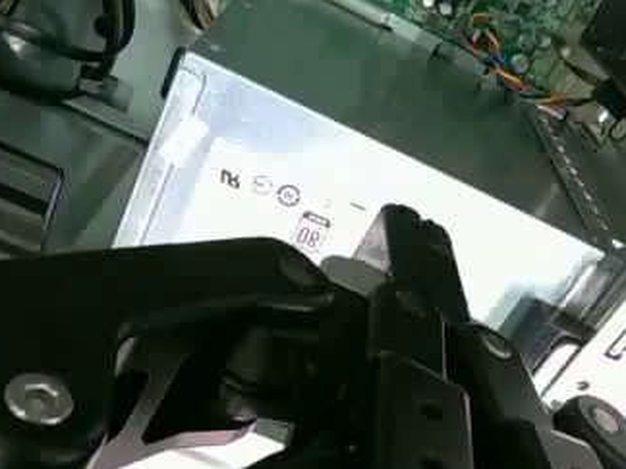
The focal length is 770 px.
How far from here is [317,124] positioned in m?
0.210

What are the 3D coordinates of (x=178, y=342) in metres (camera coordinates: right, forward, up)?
(-0.017, 0.099, -0.014)

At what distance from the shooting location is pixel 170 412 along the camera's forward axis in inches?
4.15

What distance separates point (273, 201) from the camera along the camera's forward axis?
22.1 centimetres

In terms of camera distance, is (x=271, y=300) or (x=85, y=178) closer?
(x=271, y=300)

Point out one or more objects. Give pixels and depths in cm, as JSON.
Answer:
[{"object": "power supply", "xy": [369, 136], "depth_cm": 21.2}]

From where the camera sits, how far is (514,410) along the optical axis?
0.349 feet

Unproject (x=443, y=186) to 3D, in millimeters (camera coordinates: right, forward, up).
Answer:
(37, 215, 13)

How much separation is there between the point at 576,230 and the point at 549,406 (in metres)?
0.054

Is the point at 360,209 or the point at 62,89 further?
the point at 62,89

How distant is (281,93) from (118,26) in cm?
16.9

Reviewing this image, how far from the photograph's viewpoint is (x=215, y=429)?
0.107m

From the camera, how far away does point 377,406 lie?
8.8 cm

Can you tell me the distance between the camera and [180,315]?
0.318 ft

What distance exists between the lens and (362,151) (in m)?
0.212

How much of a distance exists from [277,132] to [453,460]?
0.462 ft

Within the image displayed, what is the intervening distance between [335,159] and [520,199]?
0.188 feet

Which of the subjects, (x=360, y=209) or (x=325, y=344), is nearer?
(x=325, y=344)
